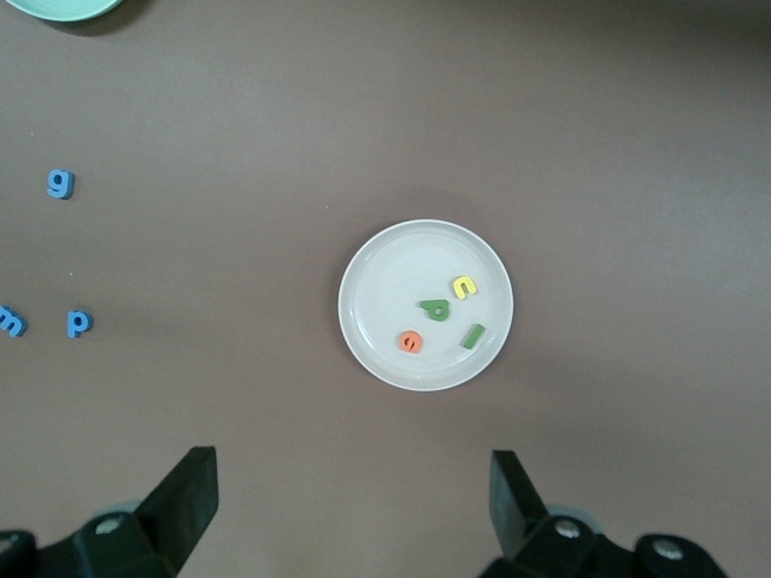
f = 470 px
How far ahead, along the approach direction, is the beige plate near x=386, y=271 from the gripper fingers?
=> 38.5 cm
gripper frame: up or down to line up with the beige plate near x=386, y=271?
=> Up
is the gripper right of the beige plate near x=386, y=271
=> No
